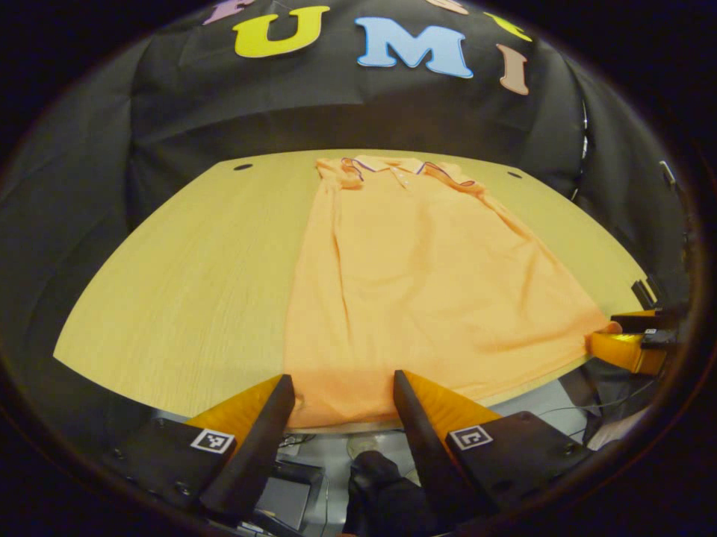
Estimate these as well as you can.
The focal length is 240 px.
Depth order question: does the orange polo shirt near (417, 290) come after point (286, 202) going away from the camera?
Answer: Nope
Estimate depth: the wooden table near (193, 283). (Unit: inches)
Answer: Somewhere near 9.3 in.
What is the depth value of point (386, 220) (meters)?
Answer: Somewhere near 0.335 m.
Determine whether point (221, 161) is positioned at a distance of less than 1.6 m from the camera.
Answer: Yep
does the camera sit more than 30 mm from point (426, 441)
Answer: Yep
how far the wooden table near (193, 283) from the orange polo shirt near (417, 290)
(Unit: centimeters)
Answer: Around 25.5 cm.
